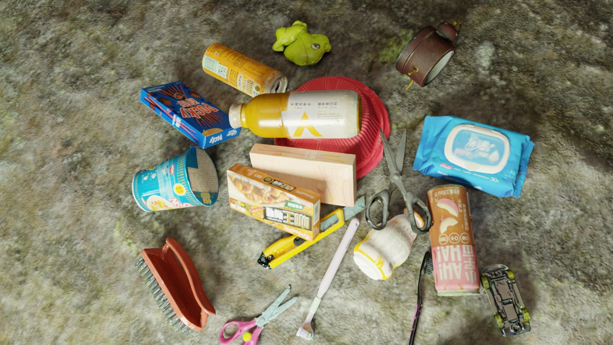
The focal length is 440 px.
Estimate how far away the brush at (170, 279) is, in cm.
66.0
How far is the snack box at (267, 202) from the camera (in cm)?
65.6
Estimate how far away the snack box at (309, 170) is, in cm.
66.0
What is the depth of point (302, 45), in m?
0.747
